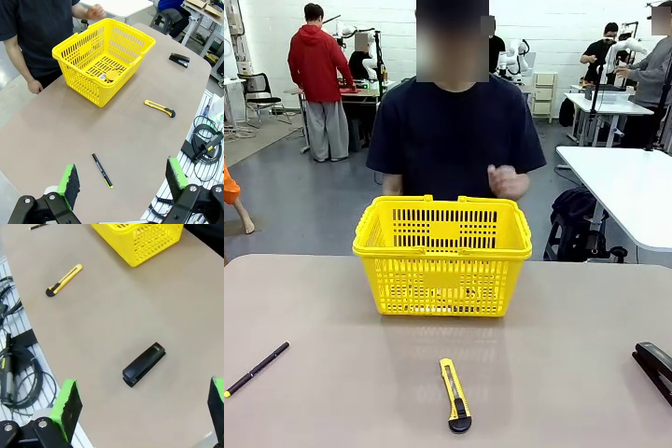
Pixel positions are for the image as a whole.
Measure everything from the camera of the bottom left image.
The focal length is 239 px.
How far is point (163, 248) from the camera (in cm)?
72.5
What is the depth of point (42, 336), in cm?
64.4
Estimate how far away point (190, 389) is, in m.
0.528
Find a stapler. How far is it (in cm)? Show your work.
Location: (143, 363)
Opposite edges: (124, 381), (160, 345)
Size in the image = √((160 − 124)² + (381 − 345)²) = 51 px
Actual size ≈ 11.6 cm
Distance from the camera = focal length × actual size / size in the image = 239 × 11.6 / 51 = 54.4 cm
